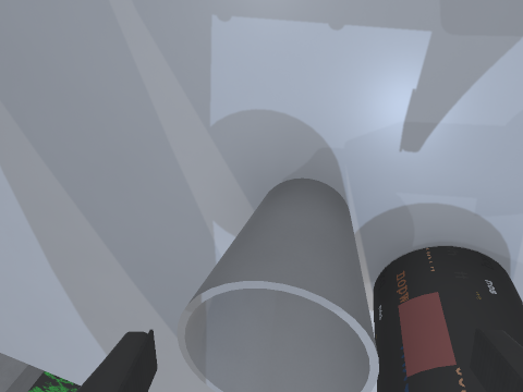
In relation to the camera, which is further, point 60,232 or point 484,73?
point 60,232

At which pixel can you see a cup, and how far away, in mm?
[281, 323], 180 mm

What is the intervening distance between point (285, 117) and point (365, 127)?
1.53 inches

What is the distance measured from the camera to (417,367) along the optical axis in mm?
143

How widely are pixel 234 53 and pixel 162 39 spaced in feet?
0.115

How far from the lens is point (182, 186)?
0.216m

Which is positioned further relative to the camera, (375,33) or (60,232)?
(60,232)

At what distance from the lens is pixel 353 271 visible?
0.457ft

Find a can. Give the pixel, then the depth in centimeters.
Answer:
(444, 318), 15.4 centimeters

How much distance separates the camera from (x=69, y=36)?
186 mm

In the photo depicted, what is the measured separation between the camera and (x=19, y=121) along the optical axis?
0.218m

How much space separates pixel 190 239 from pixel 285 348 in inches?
3.74

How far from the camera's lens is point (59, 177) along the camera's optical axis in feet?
0.764

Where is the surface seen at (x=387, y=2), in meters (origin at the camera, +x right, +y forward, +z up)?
(0.050, 0.148, 0.078)

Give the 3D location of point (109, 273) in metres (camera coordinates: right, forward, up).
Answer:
(-0.108, 0.268, -0.055)

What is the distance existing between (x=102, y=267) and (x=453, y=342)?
22.3 cm

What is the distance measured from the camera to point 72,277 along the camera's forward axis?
10.96 inches

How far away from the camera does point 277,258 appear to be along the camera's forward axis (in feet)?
0.412
